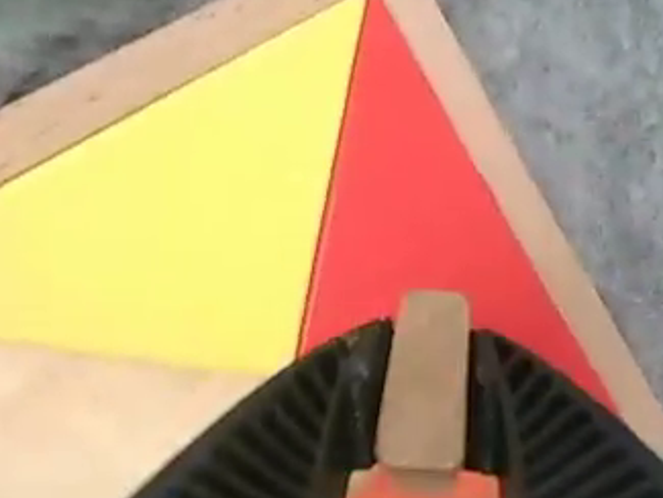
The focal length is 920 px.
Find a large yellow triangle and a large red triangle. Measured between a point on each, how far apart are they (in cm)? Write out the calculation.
Large yellow triangle: at (158, 245), depth: about 14.9 cm
Large red triangle: at (413, 217), depth: about 17.0 cm
Difference in the image plane: about 4.0 cm
Depth difference = 17.0 - 14.9 = 2.1 cm
Distance = sqrt(difference in the image plane^2 + depth difference^2) = sqrt(4.0^2 + 2.1^2) = 4.5 cm
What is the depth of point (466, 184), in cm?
17.6
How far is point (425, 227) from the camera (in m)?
0.171
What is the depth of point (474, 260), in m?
0.175
